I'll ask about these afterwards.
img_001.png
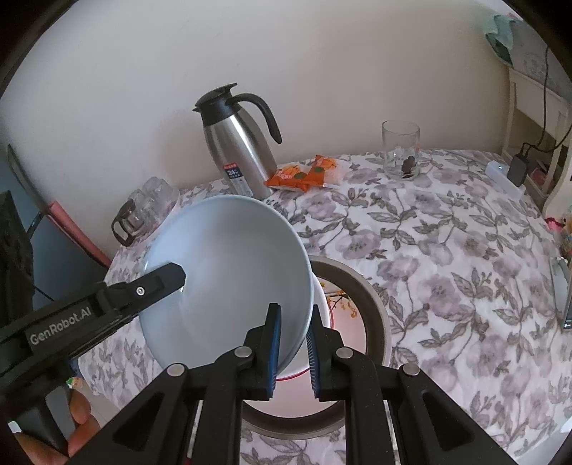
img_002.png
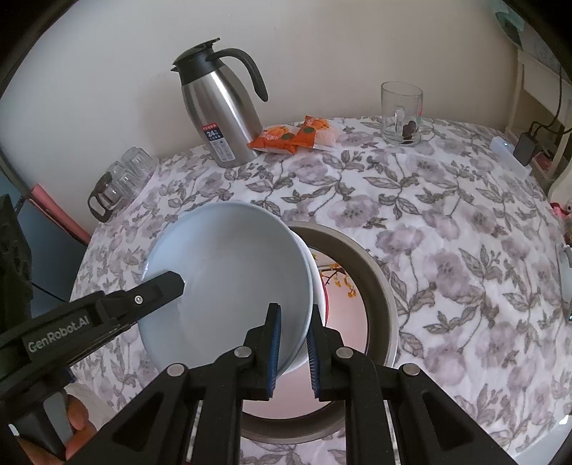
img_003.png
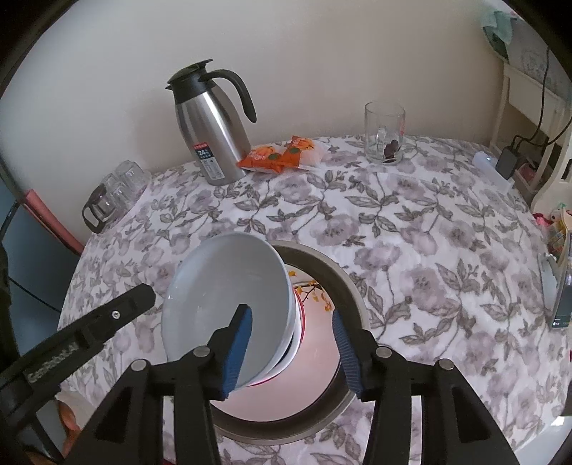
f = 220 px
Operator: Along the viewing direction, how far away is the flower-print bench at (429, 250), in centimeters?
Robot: 27.9 centimetres
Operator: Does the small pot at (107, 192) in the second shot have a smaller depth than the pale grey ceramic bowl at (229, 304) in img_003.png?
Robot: no
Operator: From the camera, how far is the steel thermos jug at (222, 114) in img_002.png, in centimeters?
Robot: 33.3 centimetres
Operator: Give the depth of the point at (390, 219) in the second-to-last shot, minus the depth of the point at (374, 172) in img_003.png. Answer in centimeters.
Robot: -8.5 centimetres
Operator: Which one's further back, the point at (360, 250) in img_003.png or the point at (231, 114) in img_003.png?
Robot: the point at (231, 114) in img_003.png
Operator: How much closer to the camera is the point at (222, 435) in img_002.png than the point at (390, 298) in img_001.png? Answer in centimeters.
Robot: 24.8 centimetres
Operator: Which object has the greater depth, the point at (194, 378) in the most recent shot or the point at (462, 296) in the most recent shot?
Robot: the point at (462, 296) in the most recent shot
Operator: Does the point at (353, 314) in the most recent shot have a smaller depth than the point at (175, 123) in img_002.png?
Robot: yes
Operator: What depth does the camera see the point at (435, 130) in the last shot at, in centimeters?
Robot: 43.3 centimetres
